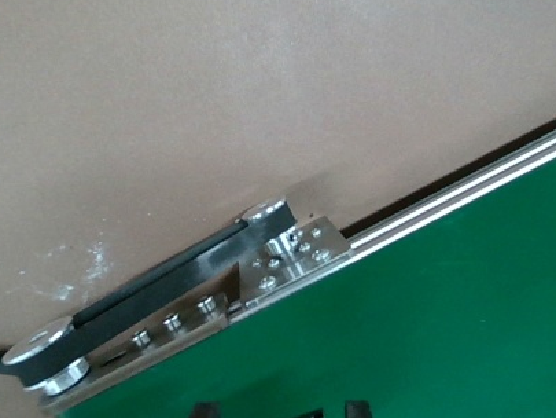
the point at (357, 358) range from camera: 0.213 m
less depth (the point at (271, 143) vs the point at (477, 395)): The point at (477, 395)
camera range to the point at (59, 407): 0.208 m
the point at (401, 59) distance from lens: 0.262 m
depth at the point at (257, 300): 0.207 m
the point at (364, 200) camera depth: 0.274 m
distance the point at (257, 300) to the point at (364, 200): 0.094 m
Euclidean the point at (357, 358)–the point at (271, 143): 0.111 m
